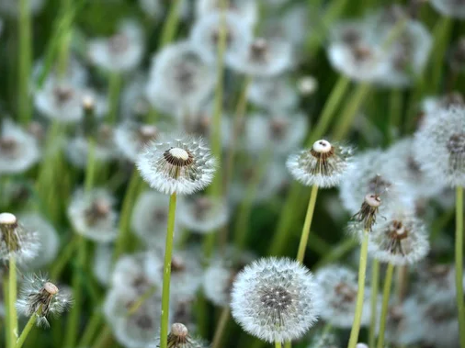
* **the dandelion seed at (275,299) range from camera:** 23 inches
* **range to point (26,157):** 33 inches
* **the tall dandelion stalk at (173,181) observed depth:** 23 inches
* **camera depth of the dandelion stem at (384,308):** 25 inches
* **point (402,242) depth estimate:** 25 inches
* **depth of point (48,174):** 34 inches
